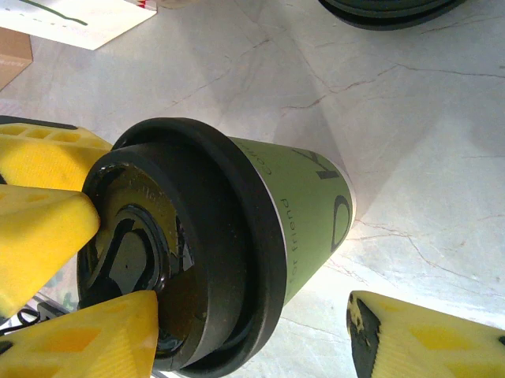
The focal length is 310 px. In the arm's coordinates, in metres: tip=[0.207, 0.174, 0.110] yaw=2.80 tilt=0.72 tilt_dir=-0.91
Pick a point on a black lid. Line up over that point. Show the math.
Black lid: pixel (237, 237)
Going straight down, the gripper lands at: (253, 306)
Offset right in the image: about 0.009 m, after correcting for the viewing angle (in raw pixels, the point is left of the landing spot)
Offset up in the image: about 0.026 m
Image right, in the arm's axes = (cos(yaw), sin(yaw)) = (cos(2.80), sin(2.80)) = (-0.942, 0.335)
Image up, in the arm's axes = (-sin(yaw), cos(yaw)) = (-0.335, -0.942)
Move = offset right * image right + offset up * image up = 0.009 * (-0.942, 0.335) + 0.026 * (-0.335, -0.942) = (-0.017, -0.021) m
Target = tip + move = (0.207, 0.174) + (-0.017, -0.021) = (0.190, 0.153) m
Length of the move = sqrt((-0.017)^2 + (-0.021)^2) = 0.027 m
Already lined up (within 0.02 m)? 0.027 >= 0.02, so no
